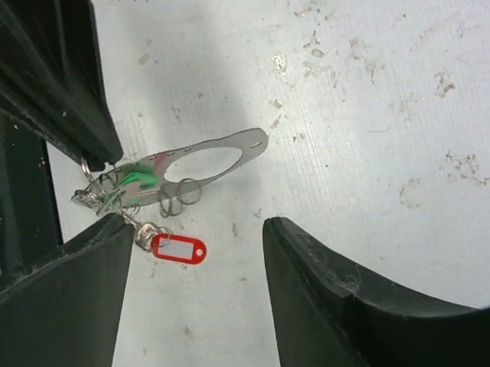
Tell me the distance between the camera and the red-tagged key. Measure in inches. Roughly is fine. Spell it out.
Answer:
fourteen inches
Relative to the TCP, is the red-tagged key off to the right?
Answer:
no
